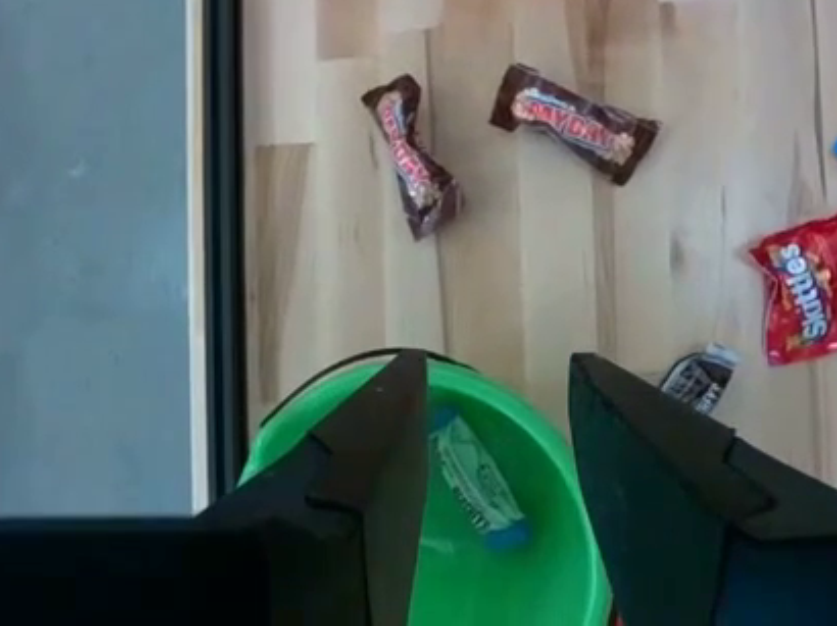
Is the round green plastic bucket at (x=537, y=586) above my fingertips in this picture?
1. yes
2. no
2
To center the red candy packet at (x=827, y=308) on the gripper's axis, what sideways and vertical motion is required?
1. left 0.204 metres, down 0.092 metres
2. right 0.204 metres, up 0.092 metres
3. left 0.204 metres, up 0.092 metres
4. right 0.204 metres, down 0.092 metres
4
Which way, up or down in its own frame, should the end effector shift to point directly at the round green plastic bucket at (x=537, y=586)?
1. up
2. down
2
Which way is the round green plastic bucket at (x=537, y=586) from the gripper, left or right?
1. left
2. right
2
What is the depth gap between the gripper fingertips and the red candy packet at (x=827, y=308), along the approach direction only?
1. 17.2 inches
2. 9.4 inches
2
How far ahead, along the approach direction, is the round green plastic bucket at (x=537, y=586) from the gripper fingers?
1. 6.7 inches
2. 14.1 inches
1
